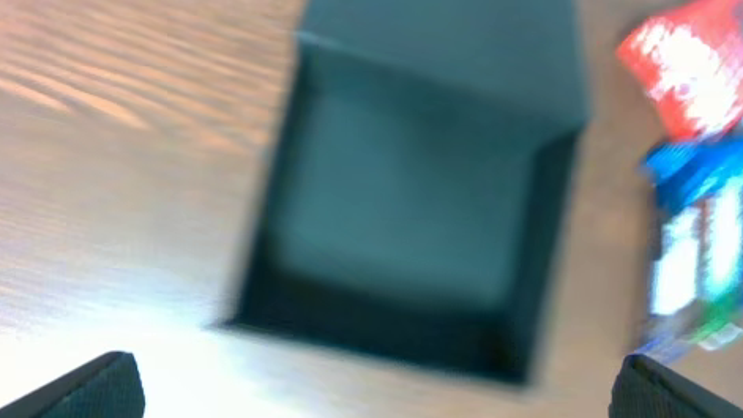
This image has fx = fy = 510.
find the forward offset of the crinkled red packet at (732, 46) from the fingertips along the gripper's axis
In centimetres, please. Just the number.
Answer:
34
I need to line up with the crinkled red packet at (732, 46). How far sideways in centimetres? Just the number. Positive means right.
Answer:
28
